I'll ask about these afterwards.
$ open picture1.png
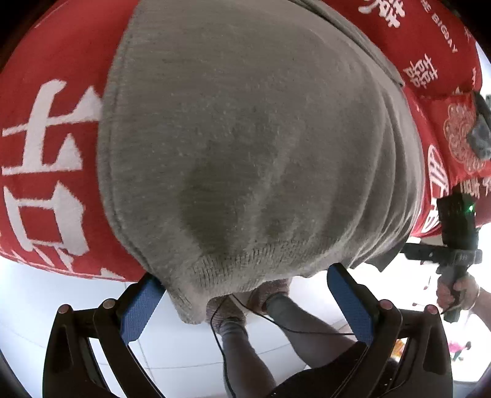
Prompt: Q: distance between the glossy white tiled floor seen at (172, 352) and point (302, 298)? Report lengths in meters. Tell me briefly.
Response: Roughly 0.641m in a straight line.

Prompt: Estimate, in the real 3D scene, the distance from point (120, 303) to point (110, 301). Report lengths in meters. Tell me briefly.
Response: Straight line: 0.006m.

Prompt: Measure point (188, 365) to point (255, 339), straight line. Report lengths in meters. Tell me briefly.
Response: approx 0.360m

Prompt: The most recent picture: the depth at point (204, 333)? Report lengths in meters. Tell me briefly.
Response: Looks like 0.672m.

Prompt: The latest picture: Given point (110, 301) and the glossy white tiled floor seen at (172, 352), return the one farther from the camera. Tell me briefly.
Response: I'd go with the glossy white tiled floor seen at (172, 352).

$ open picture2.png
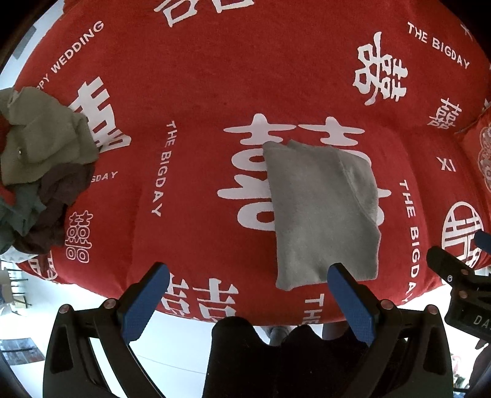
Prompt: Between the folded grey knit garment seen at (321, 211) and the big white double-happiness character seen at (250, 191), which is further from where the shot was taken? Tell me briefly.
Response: Farther: the big white double-happiness character

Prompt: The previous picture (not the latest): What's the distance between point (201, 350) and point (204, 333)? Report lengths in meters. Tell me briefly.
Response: About 0.108m apart.

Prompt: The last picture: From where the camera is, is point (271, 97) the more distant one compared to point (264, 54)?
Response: yep

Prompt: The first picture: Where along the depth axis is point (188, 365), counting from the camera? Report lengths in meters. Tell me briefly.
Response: Somewhere near 0.624m.

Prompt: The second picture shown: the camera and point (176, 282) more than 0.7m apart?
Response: nope

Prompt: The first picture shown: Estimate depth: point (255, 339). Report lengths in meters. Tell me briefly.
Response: The depth is 0.739m.

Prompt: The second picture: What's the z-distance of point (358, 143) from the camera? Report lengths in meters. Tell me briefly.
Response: Maybe 0.411m.

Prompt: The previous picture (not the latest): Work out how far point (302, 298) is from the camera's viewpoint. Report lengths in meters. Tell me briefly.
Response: It's roughly 0.759m from the lens.

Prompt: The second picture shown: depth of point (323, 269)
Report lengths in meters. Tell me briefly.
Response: Estimated at 0.303m.

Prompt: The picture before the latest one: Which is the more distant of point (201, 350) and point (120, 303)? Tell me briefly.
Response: I'd go with point (201, 350).

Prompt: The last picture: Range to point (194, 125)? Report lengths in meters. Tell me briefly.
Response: 0.483m.

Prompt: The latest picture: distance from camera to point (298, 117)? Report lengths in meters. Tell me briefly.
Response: Point (298, 117) sits about 0.446m away.

